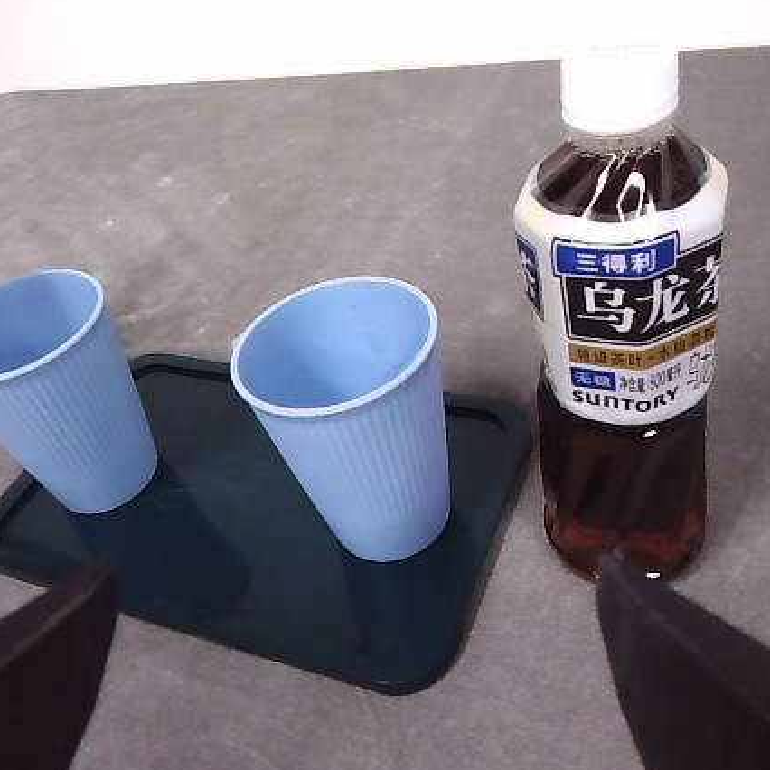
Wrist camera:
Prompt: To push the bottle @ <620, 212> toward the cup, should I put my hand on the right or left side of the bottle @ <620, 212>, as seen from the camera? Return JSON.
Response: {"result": "right"}

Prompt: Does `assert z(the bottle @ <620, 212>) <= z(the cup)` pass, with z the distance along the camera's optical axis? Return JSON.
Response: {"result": "yes"}

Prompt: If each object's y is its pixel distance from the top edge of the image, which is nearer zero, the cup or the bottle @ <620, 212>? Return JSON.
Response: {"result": "the bottle"}

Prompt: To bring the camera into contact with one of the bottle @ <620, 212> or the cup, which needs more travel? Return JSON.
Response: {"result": "the cup"}

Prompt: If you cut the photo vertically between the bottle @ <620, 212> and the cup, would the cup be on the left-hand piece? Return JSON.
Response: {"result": "yes"}

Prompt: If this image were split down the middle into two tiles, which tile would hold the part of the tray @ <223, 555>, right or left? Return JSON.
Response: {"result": "left"}

